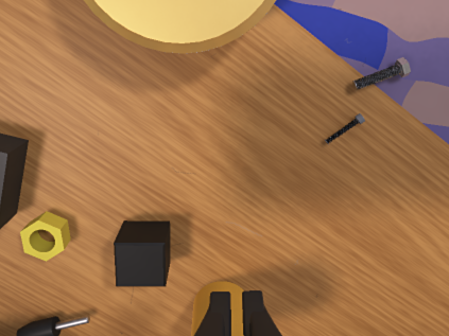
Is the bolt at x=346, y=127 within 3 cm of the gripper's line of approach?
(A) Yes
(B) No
(B)
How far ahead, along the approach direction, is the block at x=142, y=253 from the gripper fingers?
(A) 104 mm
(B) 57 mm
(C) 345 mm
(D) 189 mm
(B)
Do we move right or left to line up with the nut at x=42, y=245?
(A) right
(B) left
(B)
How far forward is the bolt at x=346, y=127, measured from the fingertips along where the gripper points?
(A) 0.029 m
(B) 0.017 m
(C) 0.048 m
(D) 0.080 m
(D)
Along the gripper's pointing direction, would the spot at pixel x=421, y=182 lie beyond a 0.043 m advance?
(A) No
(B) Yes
(B)
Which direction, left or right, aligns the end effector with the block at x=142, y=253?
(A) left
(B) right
(A)
